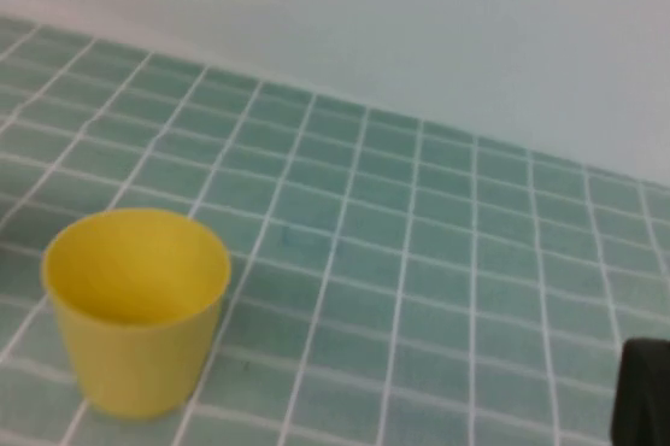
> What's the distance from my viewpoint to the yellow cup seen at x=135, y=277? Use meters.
0.378 m
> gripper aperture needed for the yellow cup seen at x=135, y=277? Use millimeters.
73 mm
